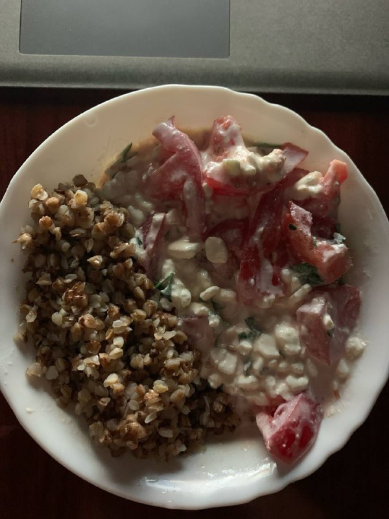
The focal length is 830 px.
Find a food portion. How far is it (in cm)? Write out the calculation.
Pixel: (192, 292)
Edge pixels: (21, 305), (356, 287)
Apparent span = √((356 − 21)² + (305 − 287)²) = 335 px
Real span ≈ 16.2 cm
Distance from the camera = focal length × real span / apparent span = 830 × 16.2 / 335 = 40.1 cm
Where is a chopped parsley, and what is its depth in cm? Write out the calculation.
Pixel: (308, 274)
Edge pixels: (294, 265), (322, 284)
Apparent span = √((322 − 294)² + (284 − 265)²) = 34 px
Real span ≈ 1.7 cm
Distance from the camera = focal length × real span / apparent span = 830 × 1.7 / 34 = 41.5 cm
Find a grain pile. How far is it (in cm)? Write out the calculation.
Pixel: (110, 331)
Edge pixels: (34, 187), (174, 453)
Apparent span = √((174 − 34)² + (453 − 187)²) = 301 px
Real span ≈ 14.2 cm
Distance from the camera = focal length × real span / apparent span = 830 × 14.2 / 301 = 39.2 cm
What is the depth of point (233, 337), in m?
0.404
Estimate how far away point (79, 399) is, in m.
0.389
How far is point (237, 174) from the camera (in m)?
0.385
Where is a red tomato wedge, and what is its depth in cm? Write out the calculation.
Pixel: (180, 176)
Edge pixels: (166, 121), (197, 238)
Apparent span = √((197 − 166)² + (238 − 121)²) = 121 px
Real span ≈ 5.8 cm
Distance from the camera = focal length × real span / apparent span = 830 × 5.8 / 121 = 39.8 cm
